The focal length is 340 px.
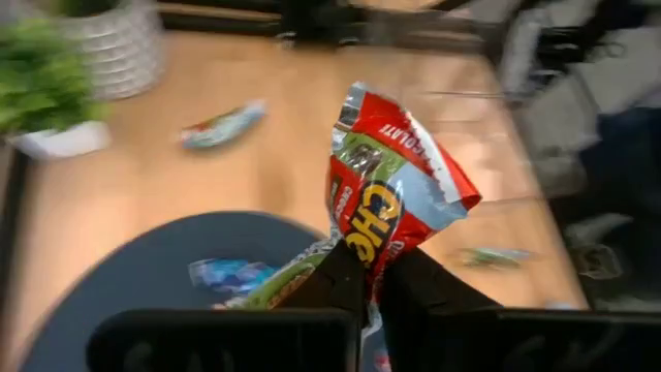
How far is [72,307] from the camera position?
0.334 m

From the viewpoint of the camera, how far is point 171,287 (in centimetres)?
36.4

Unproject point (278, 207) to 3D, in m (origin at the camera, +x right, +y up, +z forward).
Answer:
(-0.071, -0.023, 0.436)

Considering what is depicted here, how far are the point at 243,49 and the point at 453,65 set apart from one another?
0.391m

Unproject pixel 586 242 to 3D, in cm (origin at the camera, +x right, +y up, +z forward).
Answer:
(40.2, -8.4, 52.5)

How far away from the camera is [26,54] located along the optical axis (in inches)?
10.91

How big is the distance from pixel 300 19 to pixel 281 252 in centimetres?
36.9

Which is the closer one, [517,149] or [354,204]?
[354,204]

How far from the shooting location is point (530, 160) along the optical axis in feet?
1.926

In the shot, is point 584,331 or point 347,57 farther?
point 347,57

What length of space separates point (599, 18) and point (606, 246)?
1.613 ft

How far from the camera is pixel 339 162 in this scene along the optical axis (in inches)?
3.63

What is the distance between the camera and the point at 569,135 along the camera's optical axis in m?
0.628

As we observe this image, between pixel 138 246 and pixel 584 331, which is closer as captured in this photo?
pixel 584 331

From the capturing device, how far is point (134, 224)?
38.3 centimetres

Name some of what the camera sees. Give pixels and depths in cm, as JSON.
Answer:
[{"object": "wrapper", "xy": [360, 248], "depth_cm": 8.6}]

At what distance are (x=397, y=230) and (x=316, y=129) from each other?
43.4 cm

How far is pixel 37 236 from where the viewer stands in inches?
13.93
